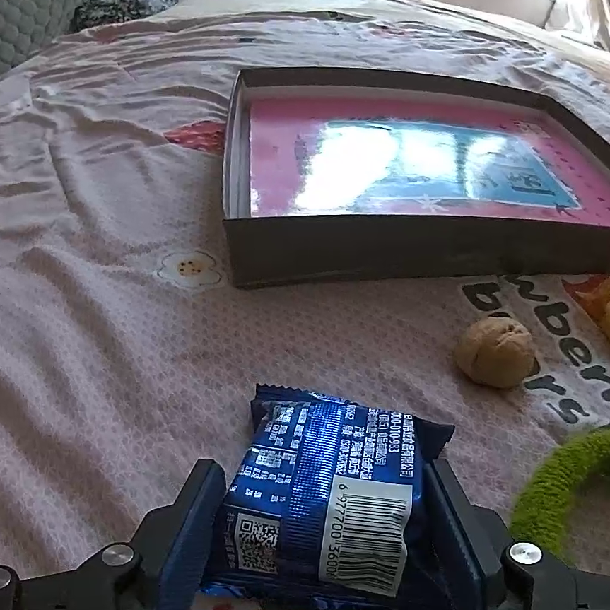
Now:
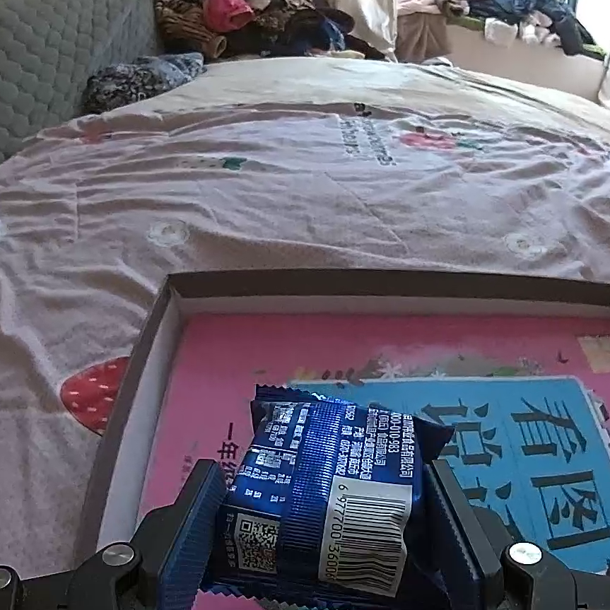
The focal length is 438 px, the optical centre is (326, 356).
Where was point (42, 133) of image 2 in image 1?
[56, 40]
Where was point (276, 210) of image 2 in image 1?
[292, 59]
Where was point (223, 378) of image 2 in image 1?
[284, 120]
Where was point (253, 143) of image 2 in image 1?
[256, 31]
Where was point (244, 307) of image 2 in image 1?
[290, 92]
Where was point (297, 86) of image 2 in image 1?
[269, 7]
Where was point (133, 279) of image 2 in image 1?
[198, 89]
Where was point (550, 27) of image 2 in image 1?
out of view
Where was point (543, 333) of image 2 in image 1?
[488, 116]
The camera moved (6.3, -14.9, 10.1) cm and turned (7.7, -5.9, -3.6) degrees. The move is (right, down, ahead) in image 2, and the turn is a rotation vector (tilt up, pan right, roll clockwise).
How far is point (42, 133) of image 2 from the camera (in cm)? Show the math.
In image 1: (56, 40)
Lens distortion: too large to triangulate
Depth ≈ 49.7 cm
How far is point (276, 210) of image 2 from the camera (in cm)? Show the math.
In image 1: (292, 59)
Lens distortion: too large to triangulate
Depth ≈ 32.6 cm
